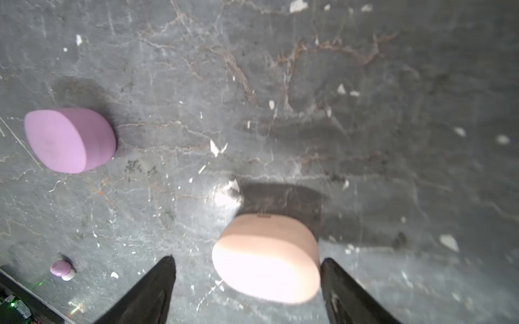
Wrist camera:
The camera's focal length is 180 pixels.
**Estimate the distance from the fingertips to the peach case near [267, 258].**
0.5 inches

